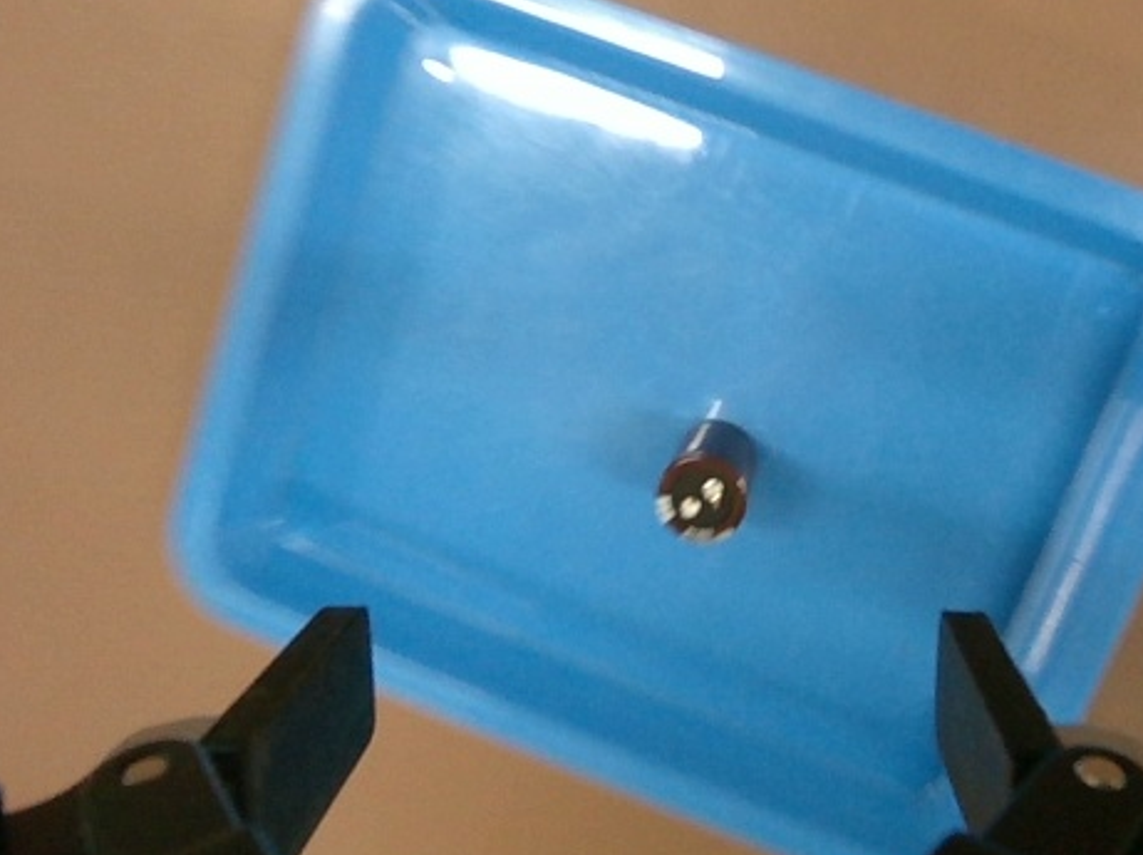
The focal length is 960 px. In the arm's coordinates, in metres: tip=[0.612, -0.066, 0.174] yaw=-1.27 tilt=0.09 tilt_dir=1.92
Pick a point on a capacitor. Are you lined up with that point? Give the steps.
Capacitor: pixel (702, 489)
Where the gripper would land: (729, 442)
Gap right in the picture ≈ -0.008 m
Gap up in the picture ≈ -0.011 m
Picture right, in the arm's axes = (cos(yaw), sin(yaw)) = (cos(-1.27), sin(-1.27)) = (0.296, -0.955)
Picture up, in the arm's axes = (-sin(yaw), cos(yaw)) = (0.955, 0.296)
Move = gap right · picture right + gap up · picture up = -0.008 · (0.296, -0.955) + (-0.011) · (0.955, 0.296) = (-0.013, 0.004) m
New position = tip + move = (0.612, -0.066) + (-0.013, 0.004) = (0.599, -0.062) m
Distance to move = √((-0.013)² + 0.004²) = 0.014 m
Lined up (within 0.02 m)? 0.014 < 0.02, so yes
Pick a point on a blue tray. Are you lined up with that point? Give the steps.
Blue tray: pixel (566, 226)
Where the gripper would land: (729, 442)
Gap right in the picture ≈ -0.061 m
Gap up in the picture ≈ 0.072 m
Picture right, in the arm's axes = (cos(yaw), sin(yaw)) = (cos(-1.27), sin(-1.27)) = (0.296, -0.955)
Picture up, in the arm's axes = (-sin(yaw), cos(yaw)) = (0.955, 0.296)
Move = gap right · picture right + gap up · picture up = -0.061 · (0.296, -0.955) + 0.072 · (0.955, 0.296) = (0.051, 0.080) m
New position = tip + move = (0.612, -0.066) + (0.051, 0.080) = (0.663, 0.014) m
Distance to move = √(0.051² + 0.080²) = 0.095 m
Lined up (within 0.02 m)? 0.095 ≥ 0.02, so no
